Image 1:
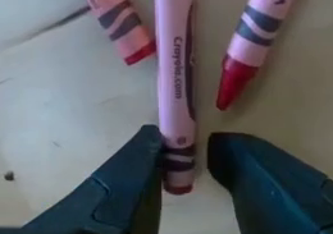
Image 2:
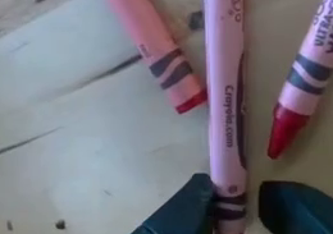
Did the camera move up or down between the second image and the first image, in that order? Down.
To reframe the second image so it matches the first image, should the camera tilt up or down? Down.
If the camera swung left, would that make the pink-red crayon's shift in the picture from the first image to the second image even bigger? Yes.
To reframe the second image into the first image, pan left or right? Right.
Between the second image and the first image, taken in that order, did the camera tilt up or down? Down.
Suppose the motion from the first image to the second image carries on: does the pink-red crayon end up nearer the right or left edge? Right.
